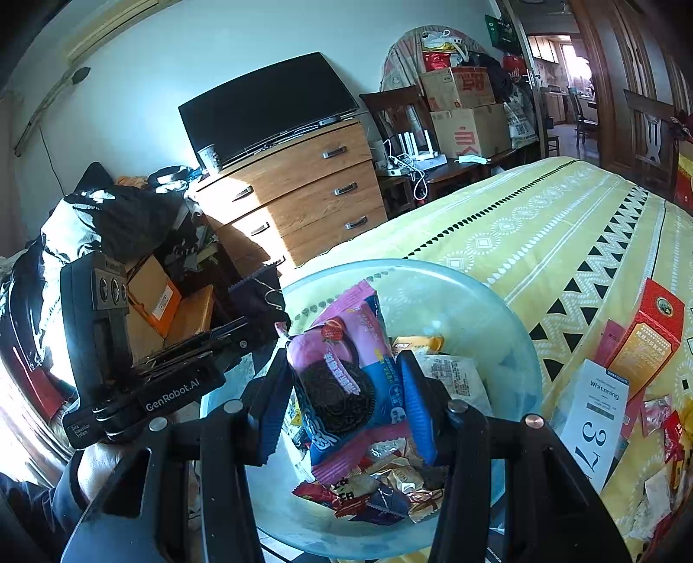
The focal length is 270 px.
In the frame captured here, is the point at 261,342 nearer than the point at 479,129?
Yes

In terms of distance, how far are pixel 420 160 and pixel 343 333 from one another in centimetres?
141.8

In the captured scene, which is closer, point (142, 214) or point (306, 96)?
point (142, 214)

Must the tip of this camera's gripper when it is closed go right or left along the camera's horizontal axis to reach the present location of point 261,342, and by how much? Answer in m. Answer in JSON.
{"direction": "left", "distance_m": 0.053}

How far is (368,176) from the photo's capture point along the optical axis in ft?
3.716

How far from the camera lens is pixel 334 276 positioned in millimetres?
372

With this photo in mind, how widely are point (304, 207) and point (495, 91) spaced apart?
1530 millimetres

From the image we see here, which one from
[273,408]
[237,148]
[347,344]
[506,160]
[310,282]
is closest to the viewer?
[273,408]

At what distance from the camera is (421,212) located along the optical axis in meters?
0.671

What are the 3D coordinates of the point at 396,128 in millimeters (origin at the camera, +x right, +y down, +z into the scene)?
(307, -959, 1372)

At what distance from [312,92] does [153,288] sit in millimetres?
1140

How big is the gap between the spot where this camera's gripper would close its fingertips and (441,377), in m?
0.155

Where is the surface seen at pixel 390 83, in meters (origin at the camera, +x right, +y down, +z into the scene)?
(0.279, -1.269, 1.277)

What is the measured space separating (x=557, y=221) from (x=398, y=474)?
647 millimetres

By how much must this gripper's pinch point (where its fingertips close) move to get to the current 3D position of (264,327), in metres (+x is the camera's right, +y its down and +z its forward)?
(-0.053, -0.011, 0.032)

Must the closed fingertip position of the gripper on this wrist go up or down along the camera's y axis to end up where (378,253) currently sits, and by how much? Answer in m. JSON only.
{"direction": "up", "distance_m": 0.111}

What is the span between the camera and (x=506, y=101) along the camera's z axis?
1258 millimetres

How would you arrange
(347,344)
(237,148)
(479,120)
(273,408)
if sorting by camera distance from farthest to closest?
(479,120) > (237,148) > (347,344) > (273,408)

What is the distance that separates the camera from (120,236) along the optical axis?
0.650m

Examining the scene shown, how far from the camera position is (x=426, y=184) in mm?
1207

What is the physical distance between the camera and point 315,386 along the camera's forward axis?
0.335 ft

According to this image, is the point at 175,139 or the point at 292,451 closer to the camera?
the point at 292,451

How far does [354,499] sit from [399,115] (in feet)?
5.690

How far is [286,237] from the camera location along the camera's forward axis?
113.2cm

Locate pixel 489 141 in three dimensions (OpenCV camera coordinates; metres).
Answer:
(0.838, -0.853, 1.215)

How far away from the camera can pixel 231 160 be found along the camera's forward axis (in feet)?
3.234

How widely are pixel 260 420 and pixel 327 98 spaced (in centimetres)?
139.8
